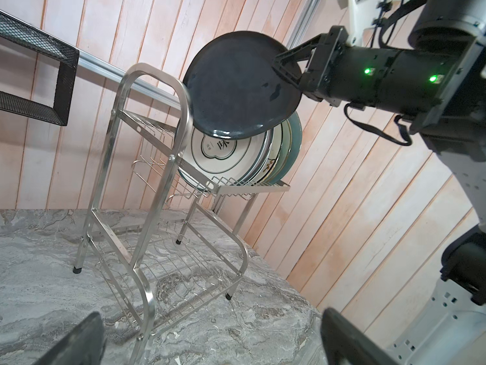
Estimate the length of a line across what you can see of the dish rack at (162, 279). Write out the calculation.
Real size ≈ 40.0 cm
Opposite edges: (91, 195), (243, 275)
Apparent size = √((243 − 91)² + (275 − 195)²) = 172 px
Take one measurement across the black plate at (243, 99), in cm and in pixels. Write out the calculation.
Real size ≈ 17.2 cm
Opposite edges: (223, 34), (255, 134)
Apparent size = √((255 − 223)² + (134 − 34)²) = 105 px
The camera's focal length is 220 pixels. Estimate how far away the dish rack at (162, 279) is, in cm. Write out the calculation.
Depth = focal length × real size ÷ apparent size = 220 × 40.0 ÷ 172 = 51.2 cm
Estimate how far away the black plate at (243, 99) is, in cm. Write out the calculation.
Depth = focal length × real size ÷ apparent size = 220 × 17.2 ÷ 105 = 36.0 cm
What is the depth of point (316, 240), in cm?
83.7
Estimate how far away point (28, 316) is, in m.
0.36
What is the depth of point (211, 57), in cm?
37.6
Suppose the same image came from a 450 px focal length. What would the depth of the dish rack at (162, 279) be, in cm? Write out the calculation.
Depth = focal length × real size ÷ apparent size = 450 × 40.0 ÷ 172 = 104.7 cm
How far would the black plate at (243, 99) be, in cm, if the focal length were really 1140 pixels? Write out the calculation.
Depth = focal length × real size ÷ apparent size = 1140 × 17.2 ÷ 105 = 186.7 cm
